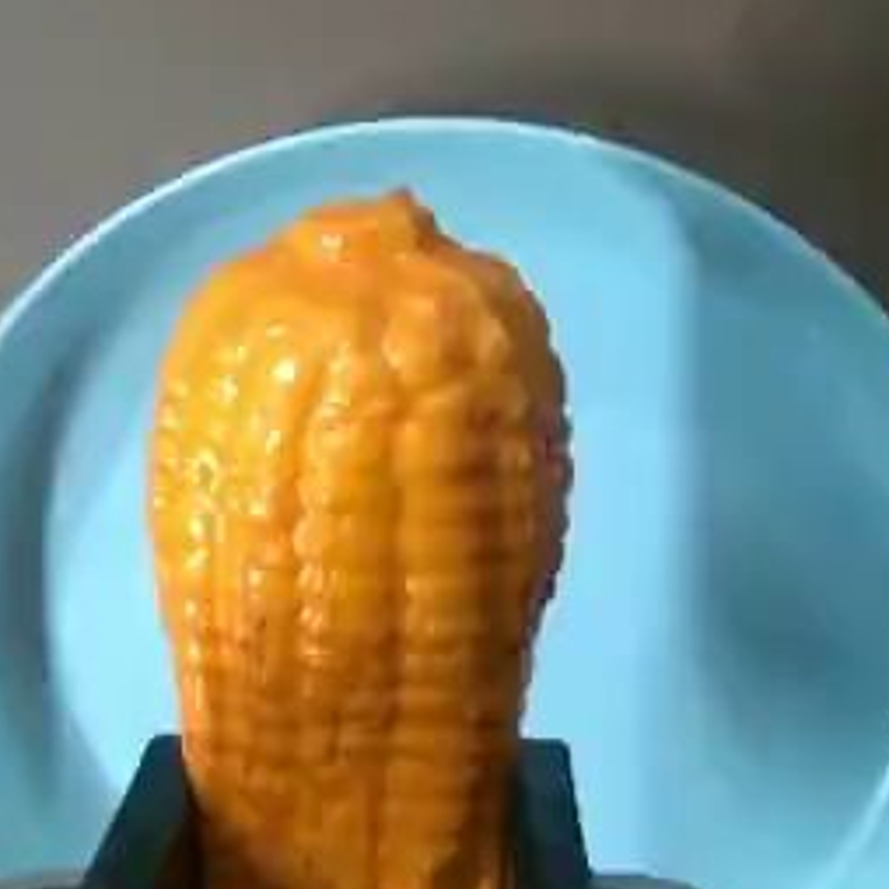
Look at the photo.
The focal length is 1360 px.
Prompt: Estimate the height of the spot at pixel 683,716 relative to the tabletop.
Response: 0.0 inches

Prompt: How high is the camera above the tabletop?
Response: 8.7 inches

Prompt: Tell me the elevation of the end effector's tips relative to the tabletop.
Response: 3.3 inches

